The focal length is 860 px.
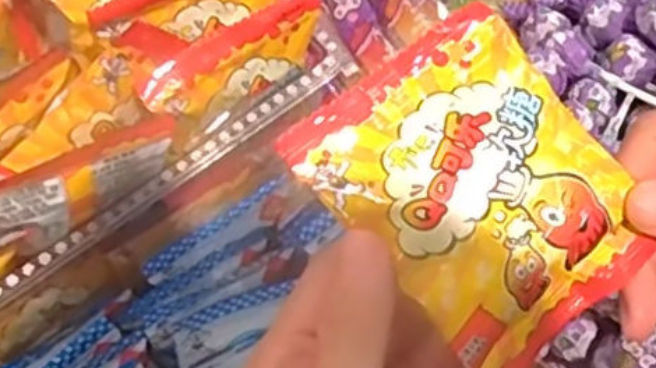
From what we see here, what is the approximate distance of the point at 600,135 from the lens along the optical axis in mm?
393

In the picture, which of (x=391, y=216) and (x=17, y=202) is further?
(x=17, y=202)

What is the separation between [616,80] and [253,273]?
0.638 ft

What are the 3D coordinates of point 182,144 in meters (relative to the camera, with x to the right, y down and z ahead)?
(-0.056, -0.015, 0.334)

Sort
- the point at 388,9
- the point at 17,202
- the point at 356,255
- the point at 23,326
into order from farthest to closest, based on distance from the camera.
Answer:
1. the point at 388,9
2. the point at 23,326
3. the point at 17,202
4. the point at 356,255

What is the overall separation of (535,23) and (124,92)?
22.8 cm

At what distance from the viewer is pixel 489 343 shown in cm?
23.0

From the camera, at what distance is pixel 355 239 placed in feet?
0.75

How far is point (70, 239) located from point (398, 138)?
151 mm

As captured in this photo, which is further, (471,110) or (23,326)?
(23,326)

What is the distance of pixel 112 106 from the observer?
0.31 meters

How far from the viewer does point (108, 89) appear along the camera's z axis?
11.95 inches

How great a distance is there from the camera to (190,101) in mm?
313

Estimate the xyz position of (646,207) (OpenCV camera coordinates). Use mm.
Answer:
(90, 7, 237)

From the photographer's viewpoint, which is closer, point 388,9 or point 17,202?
point 17,202

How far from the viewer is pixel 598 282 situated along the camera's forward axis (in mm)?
241

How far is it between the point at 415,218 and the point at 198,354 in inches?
7.39

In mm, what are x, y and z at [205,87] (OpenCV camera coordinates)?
(-44, -35, 314)

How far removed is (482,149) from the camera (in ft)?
0.75

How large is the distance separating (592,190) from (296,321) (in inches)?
3.52

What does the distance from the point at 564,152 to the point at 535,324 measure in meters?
0.05

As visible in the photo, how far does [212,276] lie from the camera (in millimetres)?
396

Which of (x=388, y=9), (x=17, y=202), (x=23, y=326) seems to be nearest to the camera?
(x=17, y=202)
